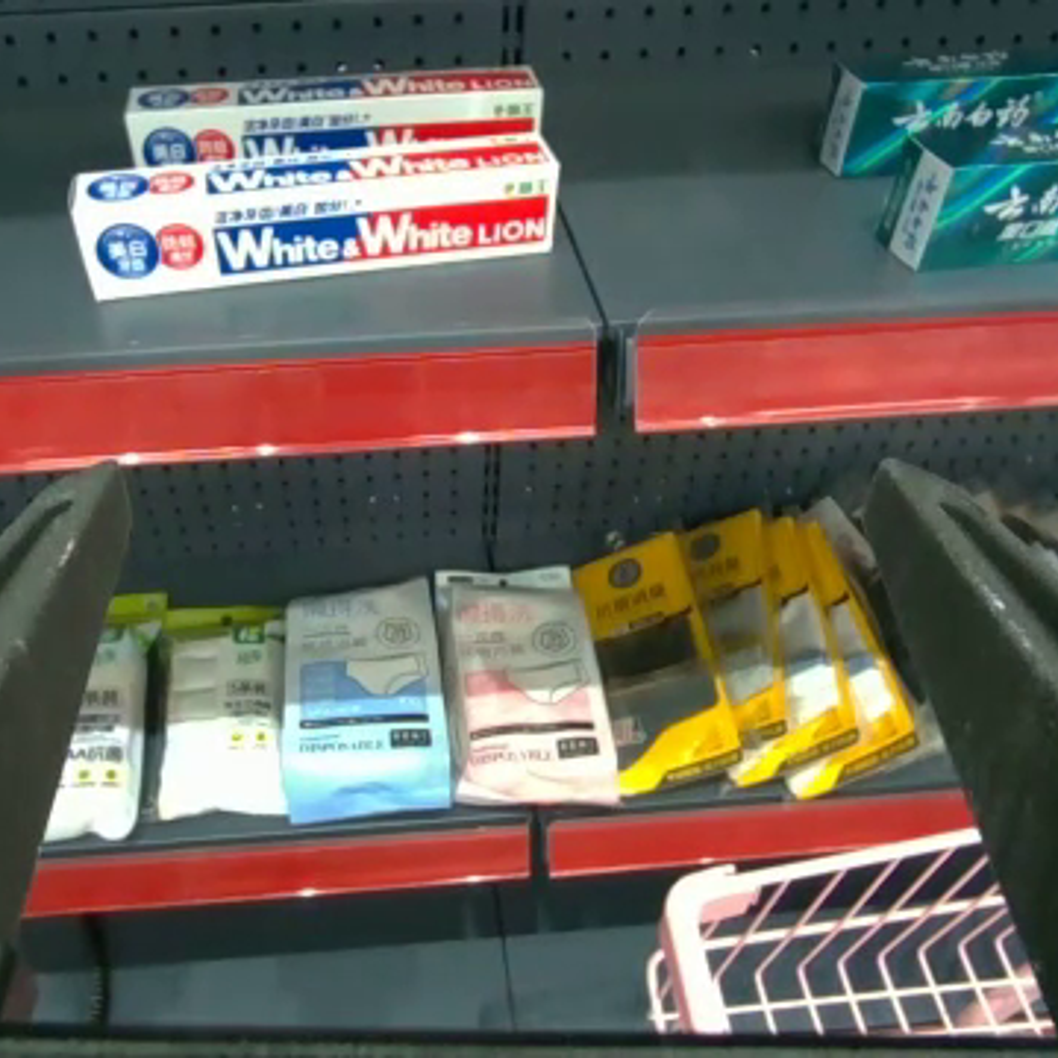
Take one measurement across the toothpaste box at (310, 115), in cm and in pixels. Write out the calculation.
True size ~ 20.6 cm
Endpoints: (127, 128), (541, 100)
Size in pixels = sqrt((541 - 127)**2 + (128 - 100)**2) = 415 px
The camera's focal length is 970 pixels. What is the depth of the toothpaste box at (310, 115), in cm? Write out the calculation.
Depth = focal length * true size / size in pixels = 970 * 20.6 / 415 = 48.1 cm
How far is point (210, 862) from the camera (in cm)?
68.9
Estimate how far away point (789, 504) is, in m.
0.867
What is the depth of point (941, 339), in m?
0.402
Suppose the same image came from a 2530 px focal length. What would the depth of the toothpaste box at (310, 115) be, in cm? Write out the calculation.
Depth = focal length * true size / size in pixels = 2530 * 20.6 / 415 = 125.6 cm
